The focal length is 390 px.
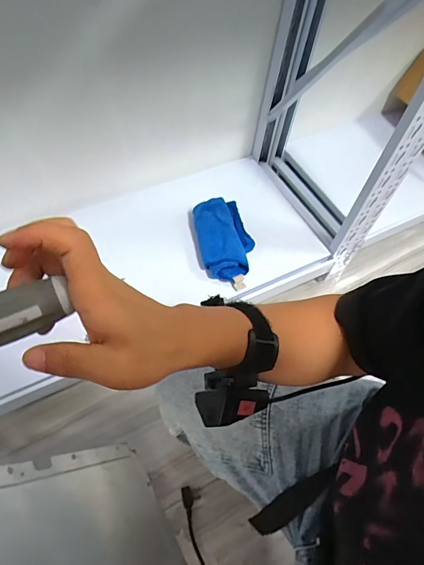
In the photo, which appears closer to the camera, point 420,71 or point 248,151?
point 248,151

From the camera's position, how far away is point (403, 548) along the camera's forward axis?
29.1 centimetres

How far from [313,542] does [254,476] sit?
0.363 ft

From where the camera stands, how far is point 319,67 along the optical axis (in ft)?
2.618

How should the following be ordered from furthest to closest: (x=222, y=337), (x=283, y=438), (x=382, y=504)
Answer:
(x=283, y=438) → (x=382, y=504) → (x=222, y=337)

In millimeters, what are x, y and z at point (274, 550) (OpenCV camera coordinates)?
(116, 498, 718)

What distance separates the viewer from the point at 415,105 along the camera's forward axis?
626 millimetres

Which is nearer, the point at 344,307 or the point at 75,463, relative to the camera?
the point at 344,307

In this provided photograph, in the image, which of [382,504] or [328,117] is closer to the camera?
[382,504]

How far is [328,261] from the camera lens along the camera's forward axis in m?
0.956

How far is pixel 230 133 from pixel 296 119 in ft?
0.581

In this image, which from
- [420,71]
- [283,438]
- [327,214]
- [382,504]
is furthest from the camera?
[420,71]

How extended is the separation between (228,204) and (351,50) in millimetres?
403

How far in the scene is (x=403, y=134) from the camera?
2.195 ft

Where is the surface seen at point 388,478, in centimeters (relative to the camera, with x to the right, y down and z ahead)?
(15.1, 16.8, 33.1)

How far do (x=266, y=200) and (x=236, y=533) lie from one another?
2.509 feet

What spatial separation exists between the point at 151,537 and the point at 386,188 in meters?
0.798

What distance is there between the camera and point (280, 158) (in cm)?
114.7

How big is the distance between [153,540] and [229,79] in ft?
3.040

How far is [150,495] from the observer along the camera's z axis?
0.710m

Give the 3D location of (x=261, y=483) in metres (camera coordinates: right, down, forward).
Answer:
(0.068, 0.277, 0.532)

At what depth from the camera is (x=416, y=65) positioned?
1.198m

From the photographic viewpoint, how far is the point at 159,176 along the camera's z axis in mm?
1158
